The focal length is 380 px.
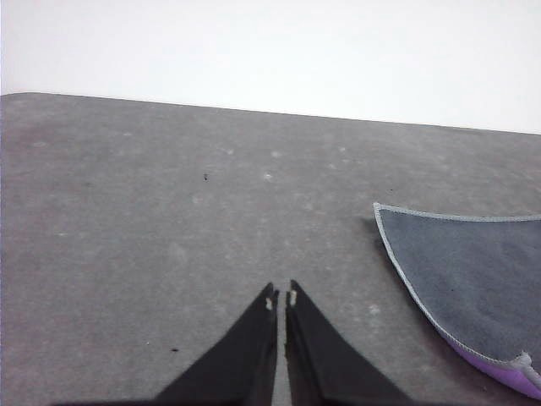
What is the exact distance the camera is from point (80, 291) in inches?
11.17

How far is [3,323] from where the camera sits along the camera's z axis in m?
0.251

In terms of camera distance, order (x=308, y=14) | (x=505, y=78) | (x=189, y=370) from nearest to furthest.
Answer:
1. (x=189, y=370)
2. (x=308, y=14)
3. (x=505, y=78)

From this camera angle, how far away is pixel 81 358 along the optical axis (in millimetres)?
237

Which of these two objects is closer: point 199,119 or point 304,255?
point 304,255

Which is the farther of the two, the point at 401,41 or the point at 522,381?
the point at 401,41

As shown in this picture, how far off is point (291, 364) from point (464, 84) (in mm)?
766

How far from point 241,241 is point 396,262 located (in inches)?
5.66

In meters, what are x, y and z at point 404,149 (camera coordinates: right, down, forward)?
(0.203, -0.088, 0.636)

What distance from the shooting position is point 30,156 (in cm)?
45.4

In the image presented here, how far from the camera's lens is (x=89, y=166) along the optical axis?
0.451 m

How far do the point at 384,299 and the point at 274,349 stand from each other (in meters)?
0.237

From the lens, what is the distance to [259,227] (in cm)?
38.4

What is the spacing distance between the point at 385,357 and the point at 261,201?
21.8cm

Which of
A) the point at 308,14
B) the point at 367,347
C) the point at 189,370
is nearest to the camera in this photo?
the point at 189,370

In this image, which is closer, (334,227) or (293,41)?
(334,227)

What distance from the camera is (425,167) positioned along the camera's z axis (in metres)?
0.581

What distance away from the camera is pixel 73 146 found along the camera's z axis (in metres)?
0.493

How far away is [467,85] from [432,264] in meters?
0.507

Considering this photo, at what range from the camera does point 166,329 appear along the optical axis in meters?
0.263

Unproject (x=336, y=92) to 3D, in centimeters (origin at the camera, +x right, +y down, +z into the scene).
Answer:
(10.3, -20.4, 71.4)

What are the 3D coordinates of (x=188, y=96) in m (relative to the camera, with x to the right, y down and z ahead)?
(-0.166, -0.189, 0.689)

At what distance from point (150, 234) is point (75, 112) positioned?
0.356m
